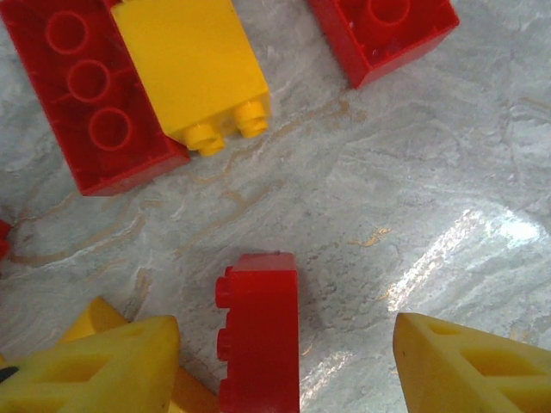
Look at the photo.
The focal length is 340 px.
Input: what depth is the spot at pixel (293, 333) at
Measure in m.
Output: 0.093 metres
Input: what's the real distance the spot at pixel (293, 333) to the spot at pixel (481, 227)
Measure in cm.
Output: 8.3 centimetres
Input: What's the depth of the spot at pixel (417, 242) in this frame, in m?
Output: 0.125 metres
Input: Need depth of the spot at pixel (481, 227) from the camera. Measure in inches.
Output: 4.9 inches
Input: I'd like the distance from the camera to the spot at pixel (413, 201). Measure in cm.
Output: 12.5 centimetres
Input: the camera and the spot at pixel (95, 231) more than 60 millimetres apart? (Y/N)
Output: Y
